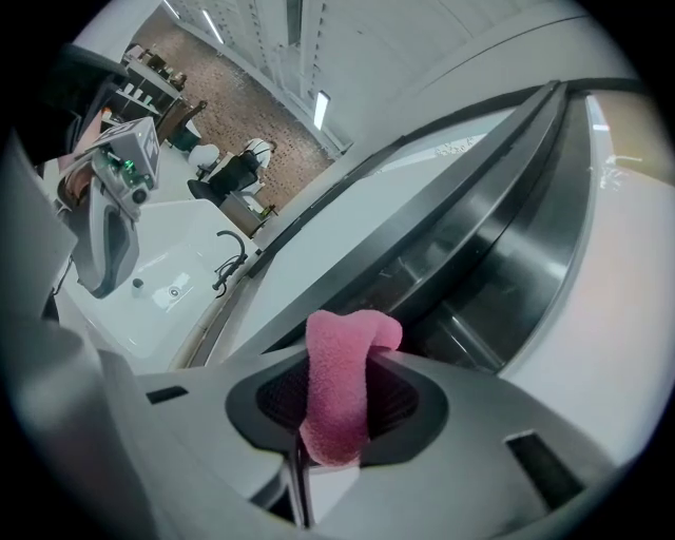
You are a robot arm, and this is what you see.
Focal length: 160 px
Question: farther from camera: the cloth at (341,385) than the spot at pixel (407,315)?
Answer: no

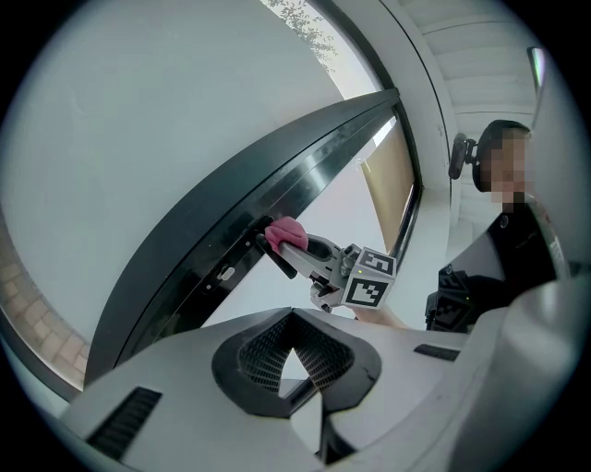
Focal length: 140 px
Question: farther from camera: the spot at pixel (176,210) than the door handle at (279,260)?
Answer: no

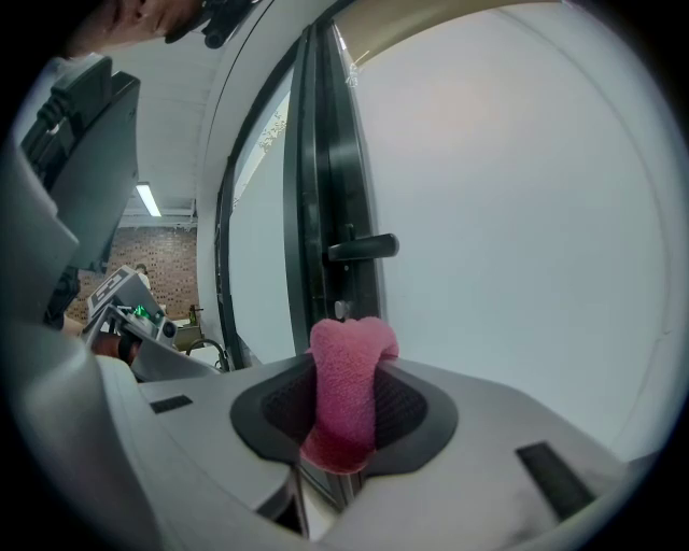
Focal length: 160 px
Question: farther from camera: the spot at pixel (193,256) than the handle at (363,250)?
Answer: yes

